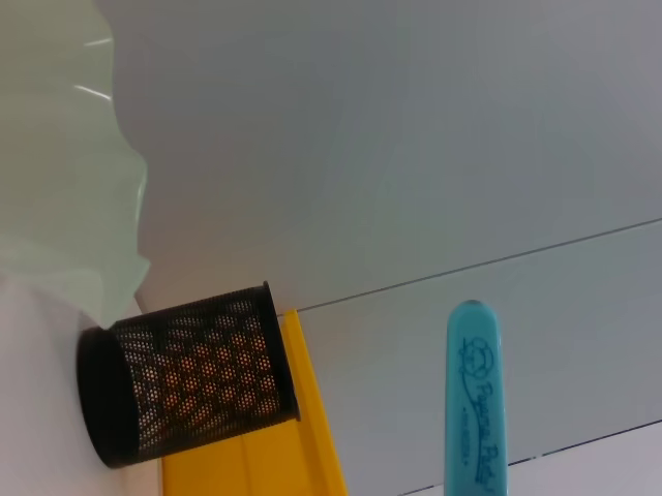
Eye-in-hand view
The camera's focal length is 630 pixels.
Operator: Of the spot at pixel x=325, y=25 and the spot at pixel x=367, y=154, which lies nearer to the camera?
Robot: spot at pixel x=325, y=25
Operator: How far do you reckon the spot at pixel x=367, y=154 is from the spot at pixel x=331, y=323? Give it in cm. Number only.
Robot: 18.2
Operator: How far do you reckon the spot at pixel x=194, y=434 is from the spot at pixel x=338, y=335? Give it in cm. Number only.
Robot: 27.3
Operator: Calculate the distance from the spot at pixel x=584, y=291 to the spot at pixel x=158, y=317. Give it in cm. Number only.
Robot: 45.4
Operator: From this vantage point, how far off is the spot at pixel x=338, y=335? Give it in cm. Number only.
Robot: 59.1
